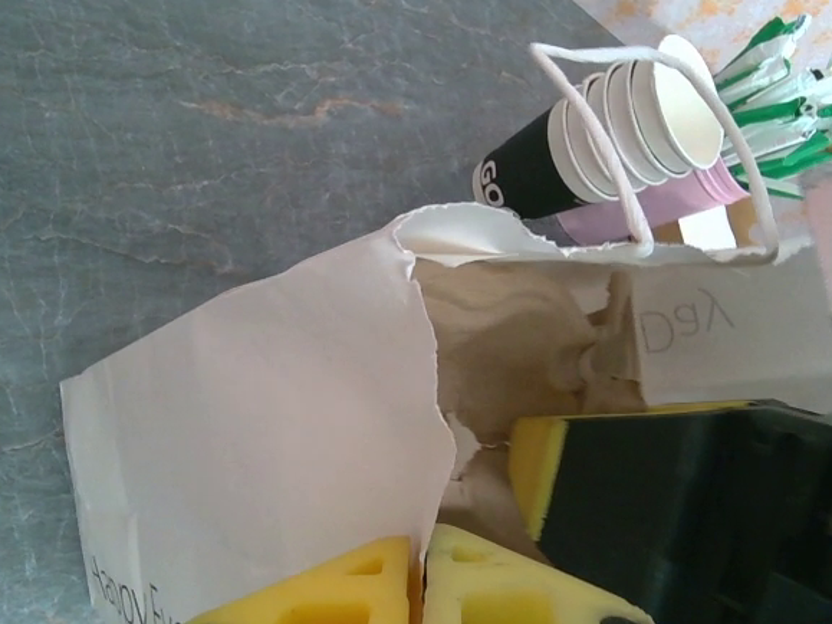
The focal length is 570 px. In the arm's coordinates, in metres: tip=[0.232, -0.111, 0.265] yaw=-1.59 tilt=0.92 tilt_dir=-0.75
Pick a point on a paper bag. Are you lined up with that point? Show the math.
Paper bag: pixel (280, 430)
Spot straight below the gripper: (106, 487)
Error right in the picture: about -0.012 m (measured parallel to the ground, though from here the point appears right of the landing spot)
Error up in the picture: about 0.022 m
Picture right, in the arm's axes = (cos(yaw), sin(yaw)) = (cos(-1.59), sin(-1.59)) = (-0.019, -1.000)
Picture up, in the arm's axes = (-sin(yaw), cos(yaw)) = (1.000, -0.019)
Move = error right * picture right + error up * picture up = -0.012 * (-0.019, -1.000) + 0.022 * (1.000, -0.019) = (0.022, 0.012) m
Goal = tip + move = (0.232, -0.111) + (0.022, 0.012) = (0.254, -0.099) m
Length of the move = sqrt(0.022^2 + 0.012^2) = 0.025 m
Lined up (within 0.02 m)? 0.025 >= 0.02, so no
